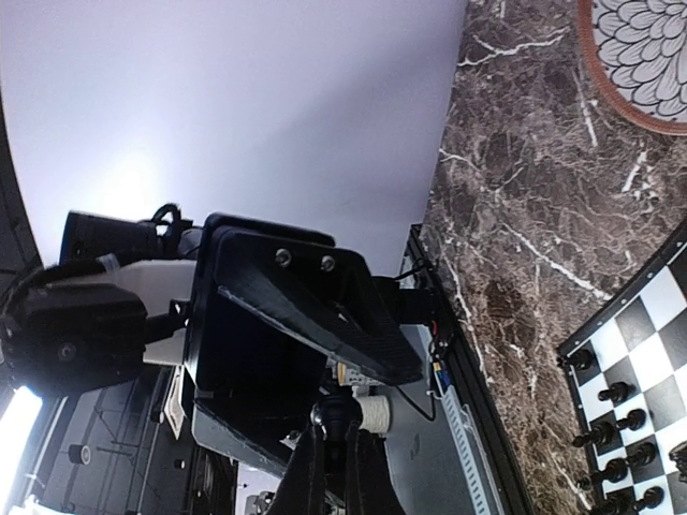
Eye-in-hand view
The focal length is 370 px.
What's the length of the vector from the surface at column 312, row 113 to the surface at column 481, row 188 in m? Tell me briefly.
About 0.322 m.
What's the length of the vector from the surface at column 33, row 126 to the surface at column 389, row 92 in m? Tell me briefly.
About 0.733 m.
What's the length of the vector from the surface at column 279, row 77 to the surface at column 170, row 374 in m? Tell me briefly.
About 5.053 m.
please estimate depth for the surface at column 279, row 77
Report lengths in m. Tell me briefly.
It's roughly 0.579 m from the lens.
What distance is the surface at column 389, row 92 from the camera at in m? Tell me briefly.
Depth: 0.598 m.
